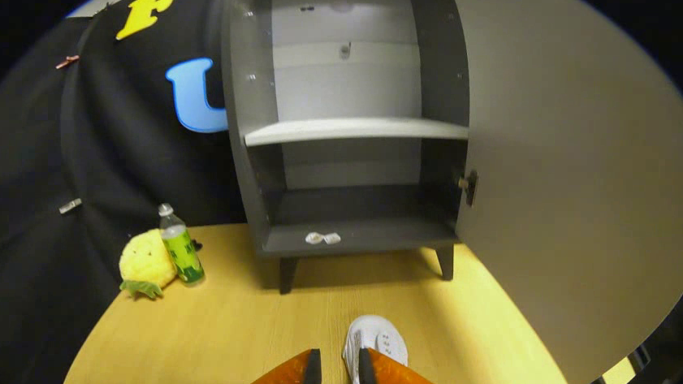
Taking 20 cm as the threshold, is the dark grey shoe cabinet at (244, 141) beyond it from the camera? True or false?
true

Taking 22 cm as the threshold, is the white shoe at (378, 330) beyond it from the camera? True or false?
true

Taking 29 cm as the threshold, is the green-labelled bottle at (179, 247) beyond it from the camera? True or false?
true

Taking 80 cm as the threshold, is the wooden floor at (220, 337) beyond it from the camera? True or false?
false

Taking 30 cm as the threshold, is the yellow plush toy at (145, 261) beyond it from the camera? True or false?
true

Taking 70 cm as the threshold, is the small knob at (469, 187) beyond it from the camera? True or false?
false

